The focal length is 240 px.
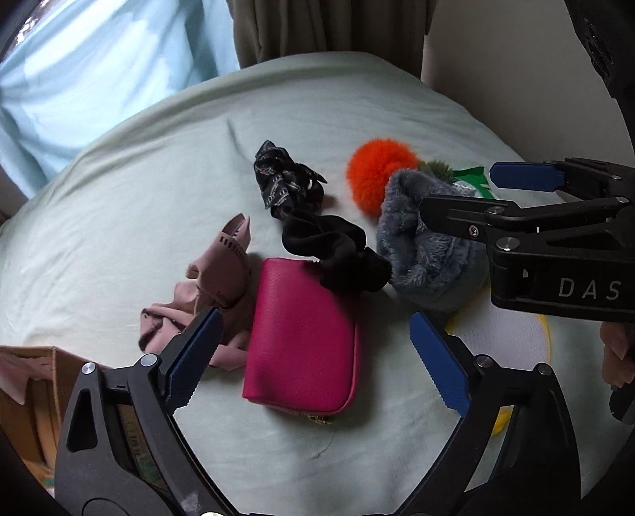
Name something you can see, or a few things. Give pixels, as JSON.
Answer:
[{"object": "pouch", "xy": [305, 337]}]

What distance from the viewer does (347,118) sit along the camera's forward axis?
273 millimetres

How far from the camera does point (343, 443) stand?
100mm

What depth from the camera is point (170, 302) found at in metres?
0.154

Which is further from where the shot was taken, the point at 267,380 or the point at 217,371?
the point at 217,371

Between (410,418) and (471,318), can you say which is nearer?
(410,418)

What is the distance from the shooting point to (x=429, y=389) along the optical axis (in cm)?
11.2

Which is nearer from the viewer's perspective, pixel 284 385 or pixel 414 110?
pixel 284 385

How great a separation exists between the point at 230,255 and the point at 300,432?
4.30 inches

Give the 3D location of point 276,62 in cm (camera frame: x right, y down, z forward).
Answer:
(-7.3, -34.6, 35.4)

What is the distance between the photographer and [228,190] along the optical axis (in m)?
0.215

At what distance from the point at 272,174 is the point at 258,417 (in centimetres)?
18.1

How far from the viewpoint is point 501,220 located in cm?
8.1

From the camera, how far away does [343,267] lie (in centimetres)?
12.0

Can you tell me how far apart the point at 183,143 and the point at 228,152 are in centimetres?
9.3

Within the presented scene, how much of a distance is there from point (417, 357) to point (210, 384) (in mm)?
127

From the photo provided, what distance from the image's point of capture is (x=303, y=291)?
0.129m

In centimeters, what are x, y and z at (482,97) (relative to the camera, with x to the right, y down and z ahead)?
(40.2, -35.5, 39.2)
